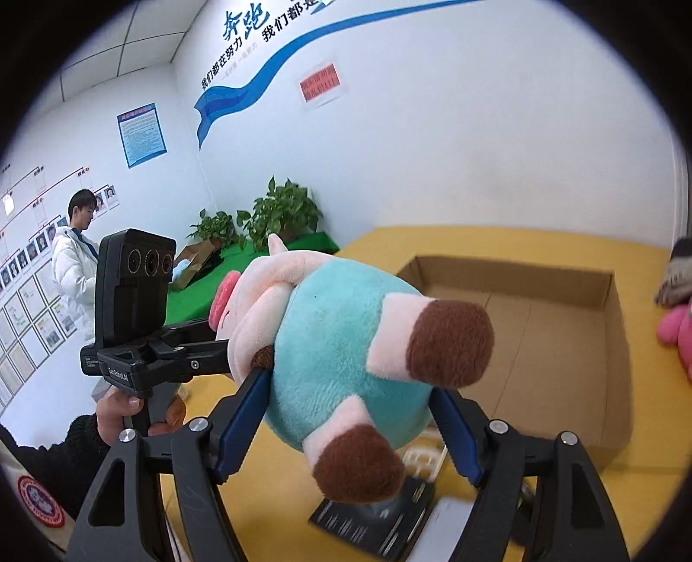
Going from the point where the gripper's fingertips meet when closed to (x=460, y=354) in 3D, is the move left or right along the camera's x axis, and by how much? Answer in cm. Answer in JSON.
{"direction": "right", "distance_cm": 3.1}

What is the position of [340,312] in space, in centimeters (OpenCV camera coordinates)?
(-0.3, 0.5, 9.9)

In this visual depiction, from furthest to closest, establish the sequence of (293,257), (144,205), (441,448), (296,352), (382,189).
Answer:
(144,205)
(382,189)
(441,448)
(293,257)
(296,352)

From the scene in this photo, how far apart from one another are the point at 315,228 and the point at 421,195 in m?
0.596

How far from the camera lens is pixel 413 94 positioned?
28.79 inches

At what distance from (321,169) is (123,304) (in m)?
1.247

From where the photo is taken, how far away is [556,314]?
0.394 meters

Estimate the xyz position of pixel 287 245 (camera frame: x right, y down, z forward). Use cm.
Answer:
(-32.9, -29.4, 139.4)

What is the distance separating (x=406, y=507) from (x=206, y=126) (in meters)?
2.362

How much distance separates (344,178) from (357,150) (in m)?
0.163

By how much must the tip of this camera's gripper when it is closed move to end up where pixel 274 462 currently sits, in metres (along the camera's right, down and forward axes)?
(-0.111, 0.206, 0.202)

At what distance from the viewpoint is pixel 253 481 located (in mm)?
305

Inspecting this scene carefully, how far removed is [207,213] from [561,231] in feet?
8.134

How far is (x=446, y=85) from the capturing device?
2.107 ft

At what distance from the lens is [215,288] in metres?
1.145

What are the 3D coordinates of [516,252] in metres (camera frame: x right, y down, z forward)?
(0.488, -0.136, 0.654)

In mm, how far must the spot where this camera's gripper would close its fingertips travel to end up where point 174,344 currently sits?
135

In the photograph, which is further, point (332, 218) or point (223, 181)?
point (223, 181)

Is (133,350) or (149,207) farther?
(149,207)

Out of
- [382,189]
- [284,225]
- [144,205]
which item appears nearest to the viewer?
[382,189]

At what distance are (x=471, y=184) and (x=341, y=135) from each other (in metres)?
0.596

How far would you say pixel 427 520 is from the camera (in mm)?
194

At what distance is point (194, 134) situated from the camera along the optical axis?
1.678 m

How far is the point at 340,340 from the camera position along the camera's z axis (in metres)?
0.095

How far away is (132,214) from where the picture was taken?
157.9 centimetres

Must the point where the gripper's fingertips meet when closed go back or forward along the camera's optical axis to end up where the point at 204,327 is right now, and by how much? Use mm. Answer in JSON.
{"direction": "forward", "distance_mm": 57}

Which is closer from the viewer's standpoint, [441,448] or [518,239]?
[441,448]
